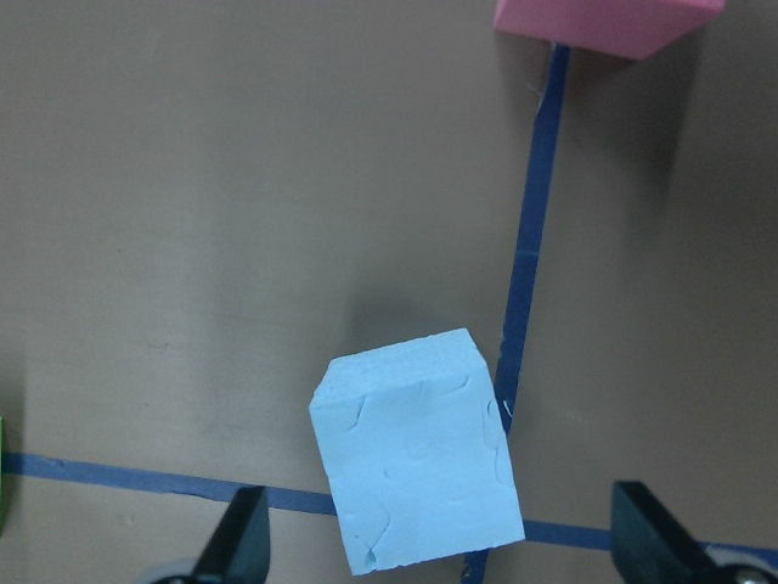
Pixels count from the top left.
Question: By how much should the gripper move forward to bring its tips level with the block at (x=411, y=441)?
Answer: About 2.3 centimeters along the axis.

